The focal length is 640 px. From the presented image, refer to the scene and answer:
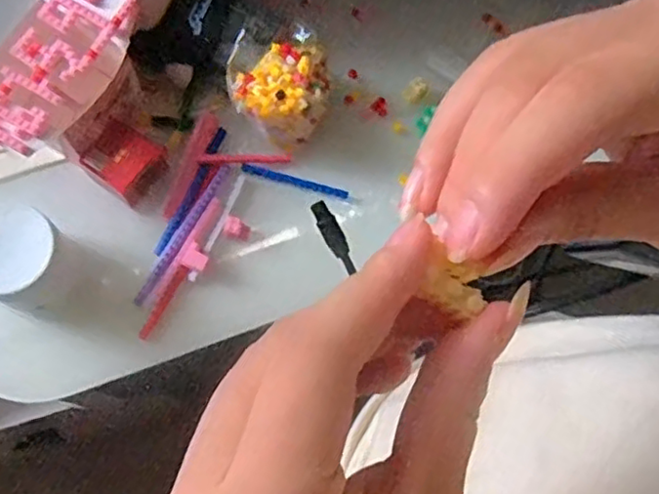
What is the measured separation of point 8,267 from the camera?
0.491m

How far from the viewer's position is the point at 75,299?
1.851 ft

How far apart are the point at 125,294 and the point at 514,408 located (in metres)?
0.405

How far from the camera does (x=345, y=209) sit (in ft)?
1.969

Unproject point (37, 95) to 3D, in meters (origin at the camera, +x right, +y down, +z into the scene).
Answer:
(-0.233, -0.121, 0.493)

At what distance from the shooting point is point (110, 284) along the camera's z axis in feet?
1.913

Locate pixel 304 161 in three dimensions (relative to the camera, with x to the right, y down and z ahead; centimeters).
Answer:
(-2.5, -8.0, 60.1)

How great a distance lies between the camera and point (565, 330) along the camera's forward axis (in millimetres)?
286

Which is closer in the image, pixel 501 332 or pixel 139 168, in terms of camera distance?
pixel 501 332

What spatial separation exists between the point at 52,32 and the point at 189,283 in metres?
0.238

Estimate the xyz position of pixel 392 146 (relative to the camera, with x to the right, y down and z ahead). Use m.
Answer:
(0.060, -0.097, 0.625)

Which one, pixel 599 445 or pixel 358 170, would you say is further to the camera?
pixel 358 170

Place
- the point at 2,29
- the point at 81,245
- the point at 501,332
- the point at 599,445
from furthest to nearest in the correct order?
the point at 81,245, the point at 2,29, the point at 599,445, the point at 501,332

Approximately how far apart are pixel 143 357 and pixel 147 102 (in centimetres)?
23.2

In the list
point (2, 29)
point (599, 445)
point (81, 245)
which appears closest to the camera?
point (599, 445)

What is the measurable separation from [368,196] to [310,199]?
55mm

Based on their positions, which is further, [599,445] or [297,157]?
[297,157]

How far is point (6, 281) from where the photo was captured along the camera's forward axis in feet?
1.595

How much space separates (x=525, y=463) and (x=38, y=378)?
42.8 centimetres

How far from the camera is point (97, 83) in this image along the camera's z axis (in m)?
0.597

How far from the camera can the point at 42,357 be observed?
548 mm

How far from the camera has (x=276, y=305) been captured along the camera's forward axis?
59.4 centimetres

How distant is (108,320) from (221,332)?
0.347ft
